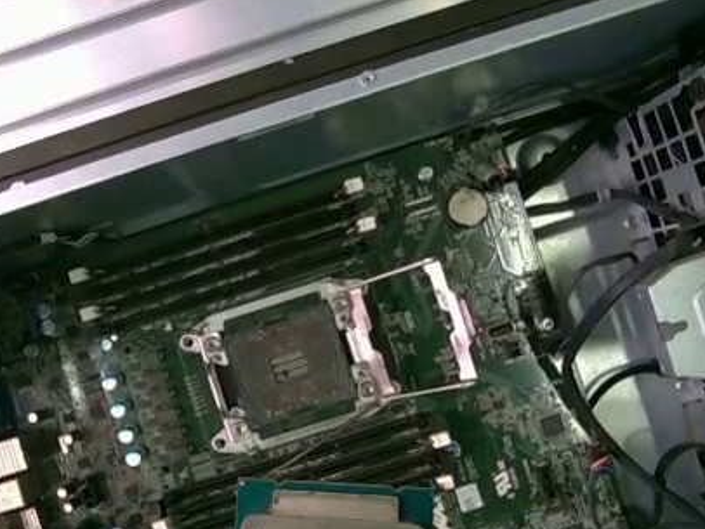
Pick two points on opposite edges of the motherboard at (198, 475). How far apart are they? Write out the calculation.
Physical span ≈ 29.1 cm
Opposite edges: (2, 524), (552, 388)
Span in the image = √((552 - 2)² + (524 - 388)²) = 567 px
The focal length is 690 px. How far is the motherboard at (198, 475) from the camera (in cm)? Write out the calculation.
Depth = focal length · physical span / span in the image = 690 · 29.1 / 567 = 35.4 cm
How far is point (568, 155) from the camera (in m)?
0.37
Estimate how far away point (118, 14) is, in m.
0.39
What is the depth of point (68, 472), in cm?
36.2
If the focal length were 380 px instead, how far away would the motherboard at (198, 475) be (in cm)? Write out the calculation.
Depth = focal length · physical span / span in the image = 380 · 29.1 / 567 = 19.5 cm
